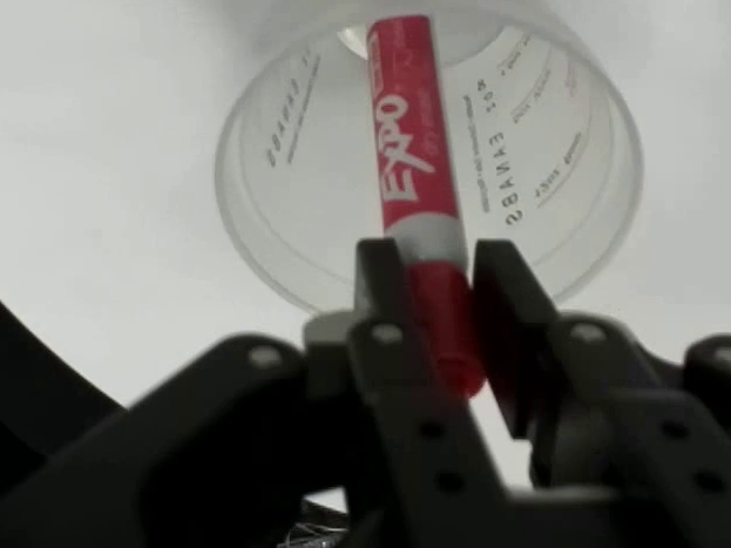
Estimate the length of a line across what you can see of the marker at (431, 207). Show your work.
Real size ≈ 1.6 cm
Opposite edges: (382, 215), (458, 203)
Apparent size = √((458 - 382)² + (215 - 203)²) = 77 px
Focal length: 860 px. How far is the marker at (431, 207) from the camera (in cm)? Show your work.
Distance = focal length × real size / apparent size = 860 × 1.6 / 77 = 17.9 cm
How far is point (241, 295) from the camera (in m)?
0.377
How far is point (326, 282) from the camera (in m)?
0.211
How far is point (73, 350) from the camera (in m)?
0.411
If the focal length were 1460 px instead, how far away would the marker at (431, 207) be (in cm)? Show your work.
Distance = focal length × real size / apparent size = 1460 × 1.6 / 77 = 30.3 cm
